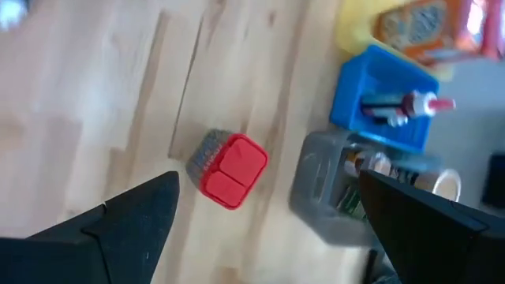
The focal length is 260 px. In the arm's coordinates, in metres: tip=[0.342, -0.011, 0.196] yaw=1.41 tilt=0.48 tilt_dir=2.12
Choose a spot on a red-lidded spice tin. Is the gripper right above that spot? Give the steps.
Red-lidded spice tin: at (230, 169)
Going straight down, the gripper lands at: (195, 147)
Gap right in the image ≈ 0.019 m
Gap up in the image ≈ -0.014 m
Image right, in the arm's axes = (cos(yaw), sin(yaw)) = (cos(1.41), sin(1.41)) = (0.160, 0.987)
Image up, in the arm's axes = (-sin(yaw), cos(yaw)) = (-0.987, 0.160)
Move = gap right × image right + gap up × image up = 0.019 × (0.160, 0.987) + (-0.014) × (-0.987, 0.160) = (0.017, 0.017) m
Goal = tip + move = (0.342, -0.011) + (0.017, 0.017) = (0.359, 0.006) m
Length of the move = √(0.017² + 0.017²) = 0.024 m
Lined up (within 0.02 m)? 0.024 ≥ 0.02, so no
